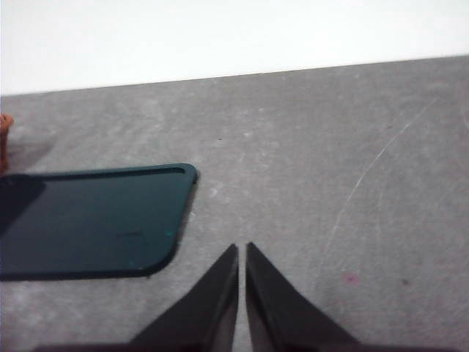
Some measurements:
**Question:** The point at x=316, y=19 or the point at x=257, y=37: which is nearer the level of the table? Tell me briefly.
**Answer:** The point at x=257, y=37 is lower.

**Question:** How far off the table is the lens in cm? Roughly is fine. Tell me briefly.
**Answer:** It's 21 cm up.

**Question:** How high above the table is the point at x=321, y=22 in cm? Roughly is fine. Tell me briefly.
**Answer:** It's 8 cm up.

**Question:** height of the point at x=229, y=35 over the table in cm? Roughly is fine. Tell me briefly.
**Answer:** It's 8 cm up.

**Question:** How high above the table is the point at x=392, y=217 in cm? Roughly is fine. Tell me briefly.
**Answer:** It's 0 cm up.

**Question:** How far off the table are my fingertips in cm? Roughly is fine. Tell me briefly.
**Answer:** I'd estimate 11 cm.

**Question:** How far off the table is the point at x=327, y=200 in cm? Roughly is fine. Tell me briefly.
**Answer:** Its height is 0 cm.

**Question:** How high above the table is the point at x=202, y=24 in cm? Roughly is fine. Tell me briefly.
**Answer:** Its height is 10 cm.

